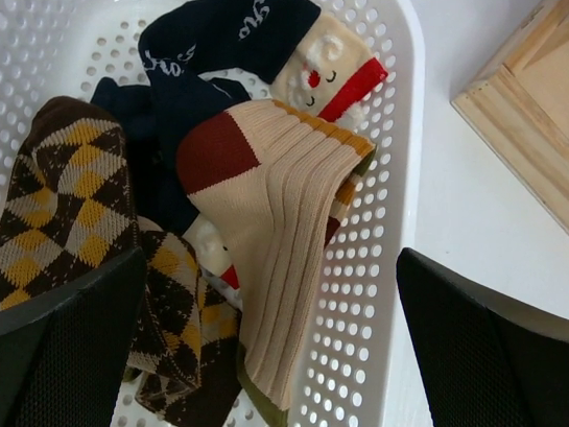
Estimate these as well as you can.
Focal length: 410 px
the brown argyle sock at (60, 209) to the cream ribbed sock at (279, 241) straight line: 105 mm.
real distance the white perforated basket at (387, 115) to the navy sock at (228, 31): 111 mm.
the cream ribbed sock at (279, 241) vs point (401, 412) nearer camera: The cream ribbed sock at (279, 241).
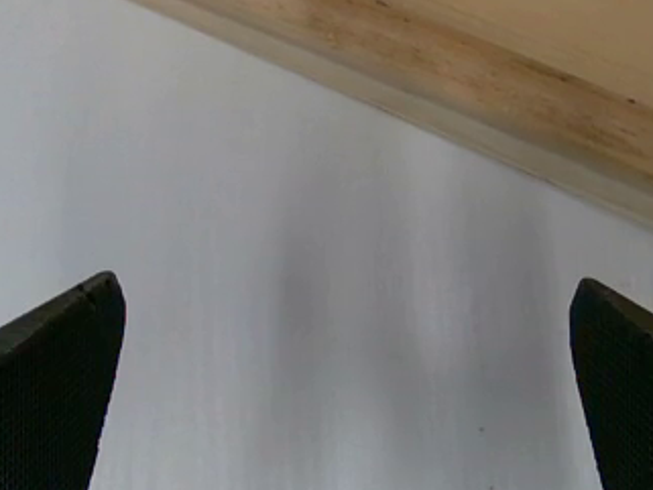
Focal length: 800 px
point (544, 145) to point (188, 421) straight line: 133 mm.
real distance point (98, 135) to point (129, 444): 98 mm.
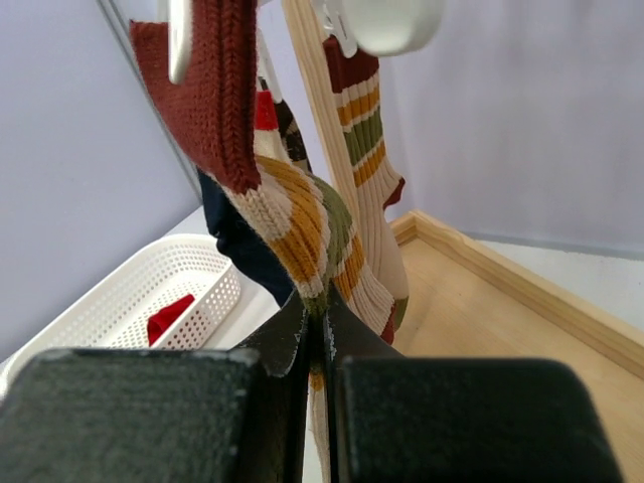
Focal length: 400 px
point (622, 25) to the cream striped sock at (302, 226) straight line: 488 mm.
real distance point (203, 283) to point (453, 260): 443 mm.
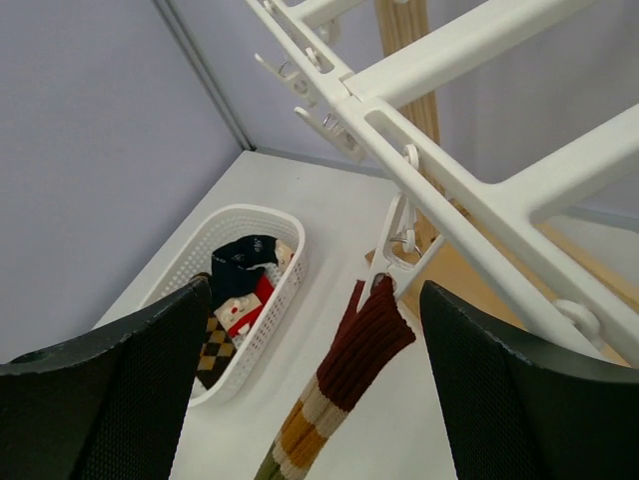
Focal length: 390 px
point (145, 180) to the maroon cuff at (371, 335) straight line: 807 mm.
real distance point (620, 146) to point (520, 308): 63 mm.
